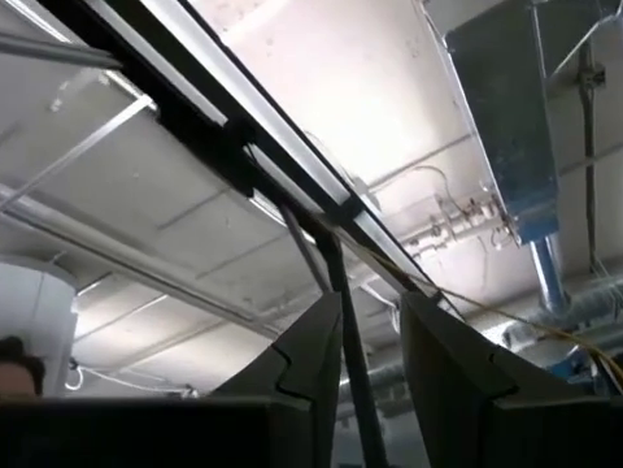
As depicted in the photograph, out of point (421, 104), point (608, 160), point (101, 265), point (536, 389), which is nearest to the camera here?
point (536, 389)

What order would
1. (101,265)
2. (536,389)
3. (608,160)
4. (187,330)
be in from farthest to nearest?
(187,330)
(101,265)
(608,160)
(536,389)

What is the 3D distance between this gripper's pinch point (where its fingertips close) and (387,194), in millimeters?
1770

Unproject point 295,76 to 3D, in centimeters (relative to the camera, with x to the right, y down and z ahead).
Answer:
(-5.0, -50.6, 136.9)

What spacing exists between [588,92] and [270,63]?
121.2cm

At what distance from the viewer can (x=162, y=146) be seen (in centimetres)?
154.8

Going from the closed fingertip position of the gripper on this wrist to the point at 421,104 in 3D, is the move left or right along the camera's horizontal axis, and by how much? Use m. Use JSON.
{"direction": "right", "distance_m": 0.373}

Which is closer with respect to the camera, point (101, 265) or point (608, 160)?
point (608, 160)

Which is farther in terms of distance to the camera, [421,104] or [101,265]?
[101,265]

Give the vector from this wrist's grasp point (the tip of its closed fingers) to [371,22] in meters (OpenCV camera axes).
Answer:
(0.163, -0.646, 1.143)

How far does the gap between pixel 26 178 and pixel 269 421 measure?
187.5 cm

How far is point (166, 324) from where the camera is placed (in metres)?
2.506

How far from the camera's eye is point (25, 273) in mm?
2178

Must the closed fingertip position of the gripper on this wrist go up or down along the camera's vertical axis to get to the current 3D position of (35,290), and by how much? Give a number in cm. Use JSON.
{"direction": "down", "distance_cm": 26.0}

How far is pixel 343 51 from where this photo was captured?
1.317 meters

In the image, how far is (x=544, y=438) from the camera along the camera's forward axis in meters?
0.048

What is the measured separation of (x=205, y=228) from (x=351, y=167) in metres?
0.697

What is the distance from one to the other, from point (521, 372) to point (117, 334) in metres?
2.812

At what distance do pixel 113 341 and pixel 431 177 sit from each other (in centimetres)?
208.3

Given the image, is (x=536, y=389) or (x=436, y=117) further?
(x=436, y=117)

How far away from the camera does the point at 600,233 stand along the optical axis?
2.188 m

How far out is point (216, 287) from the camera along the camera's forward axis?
223.4 cm

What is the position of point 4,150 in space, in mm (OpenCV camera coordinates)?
(-1025, -280, 1473)

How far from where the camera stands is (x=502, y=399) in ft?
0.192

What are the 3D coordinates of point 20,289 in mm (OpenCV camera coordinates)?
(-1407, 267, 2121)

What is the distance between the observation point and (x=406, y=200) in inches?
73.89

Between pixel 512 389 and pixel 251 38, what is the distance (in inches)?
53.64
